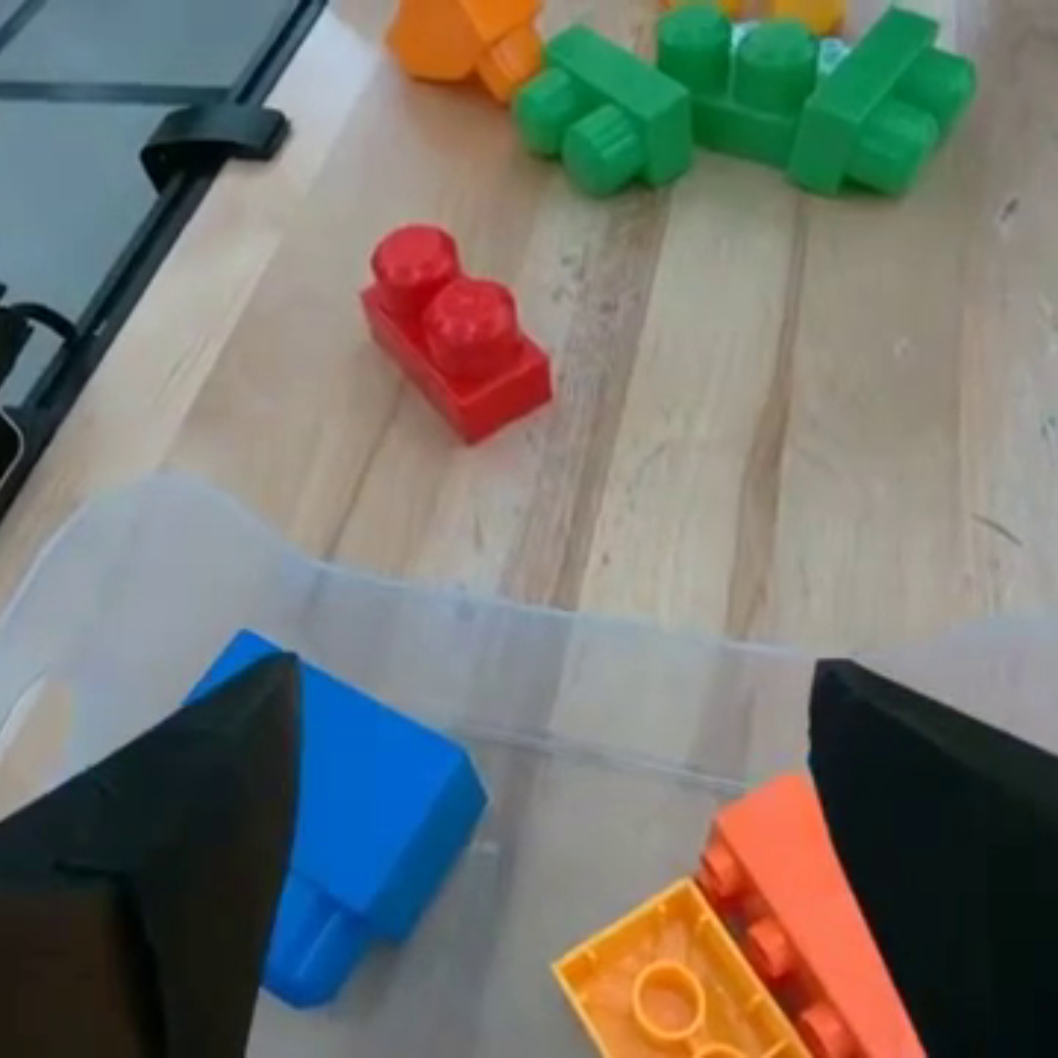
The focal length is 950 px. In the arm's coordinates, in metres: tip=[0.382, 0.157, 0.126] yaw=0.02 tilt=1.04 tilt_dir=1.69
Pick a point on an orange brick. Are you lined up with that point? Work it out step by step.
Orange brick: at (668, 997)
Spot straight below the gripper: (610, 923)
Gap right in the picture ~ 0.009 m
Gap up in the picture ~ -0.011 m
Picture right, in the arm's axes = (cos(yaw), sin(yaw)) = (cos(0.02), sin(0.02)) = (1.000, 0.020)
Picture up, in the arm's axes = (-sin(yaw), cos(yaw)) = (-0.020, 1.000)
Move = gap right * picture right + gap up * picture up = 0.009 * (1.000, 0.020) + (-0.011) * (-0.020, 1.000) = (0.009, -0.011) m
Goal = tip + move = (0.382, 0.157) + (0.009, -0.011) = (0.391, 0.146) m
Distance to move = sqrt(0.009**2 + (-0.011)**2) = 0.014 m
Lined up (within 0.02 m)? 0.014 < 0.02, so yes
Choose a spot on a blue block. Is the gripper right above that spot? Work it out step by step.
Blue block: at (395, 797)
Spot straight below the gripper: (610, 923)
Gap right in the picture ~ -0.041 m
Gap up in the picture ~ 0.024 m
Picture right, in the arm's axes = (cos(yaw), sin(yaw)) = (cos(0.02), sin(0.02)) = (1.000, 0.020)
Picture up, in the arm's axes = (-sin(yaw), cos(yaw)) = (-0.020, 1.000)
Move = gap right * picture right + gap up * picture up = -0.041 * (1.000, 0.020) + 0.024 * (-0.020, 1.000) = (-0.041, 0.023) m
Goal = tip + move = (0.382, 0.157) + (-0.041, 0.023) = (0.341, 0.180) m
Distance to move = sqrt((-0.041)**2 + 0.023**2) = 0.047 m
Lined up (within 0.02 m)? 0.047 >= 0.02, so no
